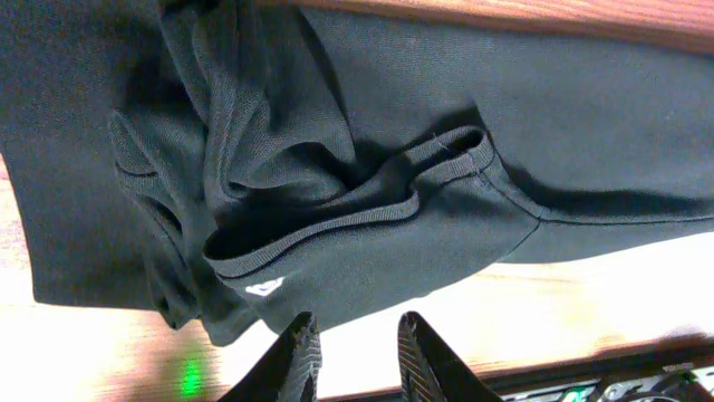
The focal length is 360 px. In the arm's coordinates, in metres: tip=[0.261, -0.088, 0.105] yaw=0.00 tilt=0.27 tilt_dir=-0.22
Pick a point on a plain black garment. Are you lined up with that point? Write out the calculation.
Plain black garment: pixel (350, 155)
Spot straight below the gripper: (311, 190)
Gap right in the picture ≈ 0.019 m
Gap up in the picture ≈ 0.012 m
Picture right, in the arm's axes = (cos(yaw), sin(yaw)) = (cos(0.00), sin(0.00)) = (1.000, 0.000)
Picture up, in the arm's axes = (-sin(yaw), cos(yaw)) = (0.000, 1.000)
Move = gap right · picture right + gap up · picture up = 0.019 · (1.000, 0.000) + 0.012 · (0.000, 1.000) = (0.019, 0.012) m
Target = tip + move = (0.261, -0.088) + (0.019, 0.012) = (0.280, -0.076) m
Length of the move = √(0.019² + 0.012²) = 0.022 m
Lined up (within 0.02 m)? 0.022 ≥ 0.02, so no
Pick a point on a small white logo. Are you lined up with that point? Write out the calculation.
Small white logo: pixel (261, 289)
Spot straight below the gripper: (311, 190)
Gap right in the picture ≈ -0.028 m
Gap up in the picture ≈ -0.047 m
Picture right, in the arm's axes = (cos(yaw), sin(yaw)) = (cos(0.00), sin(0.00)) = (1.000, 0.000)
Picture up, in the arm's axes = (-sin(yaw), cos(yaw)) = (0.000, 1.000)
Move = gap right · picture right + gap up · picture up = -0.028 · (1.000, 0.000) + (-0.047) · (0.000, 1.000) = (-0.028, -0.047) m
Target = tip + move = (0.261, -0.088) + (-0.028, -0.047) = (0.233, -0.135) m
Length of the move = √((-0.028)² + (-0.047)²) = 0.055 m
Lined up (within 0.02 m)? 0.055 ≥ 0.02, so no
